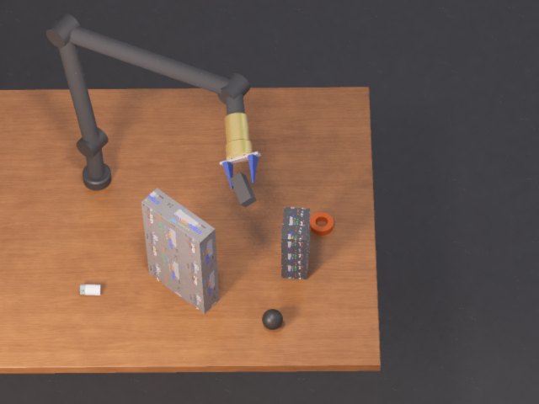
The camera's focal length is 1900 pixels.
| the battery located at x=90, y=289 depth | 4.69 m |
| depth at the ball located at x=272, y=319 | 4.60 m |
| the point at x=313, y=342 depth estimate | 4.62 m |
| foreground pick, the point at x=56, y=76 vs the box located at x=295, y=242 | The box located at x=295, y=242 |
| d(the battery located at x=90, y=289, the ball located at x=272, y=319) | 0.46 m |
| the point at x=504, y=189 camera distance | 5.98 m |
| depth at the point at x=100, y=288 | 4.70 m |
